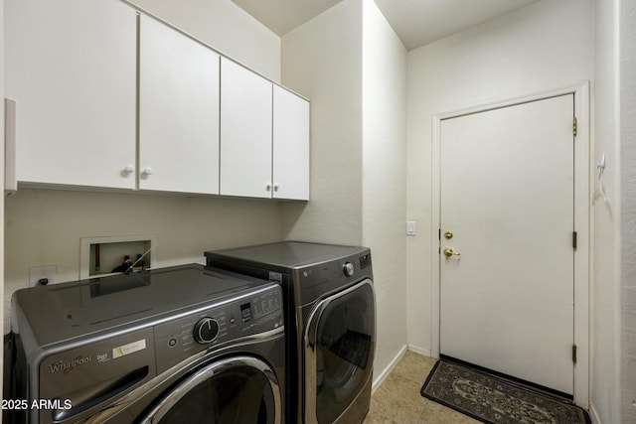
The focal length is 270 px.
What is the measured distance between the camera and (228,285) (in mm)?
1063

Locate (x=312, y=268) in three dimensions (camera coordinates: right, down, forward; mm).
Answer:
(-24, 249, 1173)

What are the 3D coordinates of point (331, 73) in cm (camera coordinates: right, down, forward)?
(9, -95, 185)

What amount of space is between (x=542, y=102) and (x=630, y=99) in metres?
0.77

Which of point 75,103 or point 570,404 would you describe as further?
point 570,404

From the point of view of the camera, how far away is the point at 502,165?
1.94 meters

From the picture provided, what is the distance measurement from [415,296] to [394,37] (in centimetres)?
213

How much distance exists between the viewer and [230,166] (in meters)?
1.39

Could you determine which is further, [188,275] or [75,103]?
[188,275]

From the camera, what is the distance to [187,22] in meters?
1.53

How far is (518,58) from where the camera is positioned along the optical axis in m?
1.88

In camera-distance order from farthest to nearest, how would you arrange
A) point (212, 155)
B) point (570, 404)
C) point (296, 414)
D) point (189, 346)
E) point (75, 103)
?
1. point (570, 404)
2. point (212, 155)
3. point (296, 414)
4. point (75, 103)
5. point (189, 346)

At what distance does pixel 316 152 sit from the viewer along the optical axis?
1.91 m

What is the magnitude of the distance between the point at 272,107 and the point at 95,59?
33.4 inches

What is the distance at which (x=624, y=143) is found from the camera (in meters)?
1.13

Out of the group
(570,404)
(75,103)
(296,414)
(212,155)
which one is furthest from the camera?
(570,404)

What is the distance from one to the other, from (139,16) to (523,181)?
7.70 feet

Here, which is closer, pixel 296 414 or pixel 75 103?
pixel 75 103

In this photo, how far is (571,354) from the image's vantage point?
172 cm

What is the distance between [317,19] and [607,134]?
1.85 meters

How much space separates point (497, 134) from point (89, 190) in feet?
8.13

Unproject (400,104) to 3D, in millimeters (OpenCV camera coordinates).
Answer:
(692, -896, 2230)

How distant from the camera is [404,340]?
91.6 inches
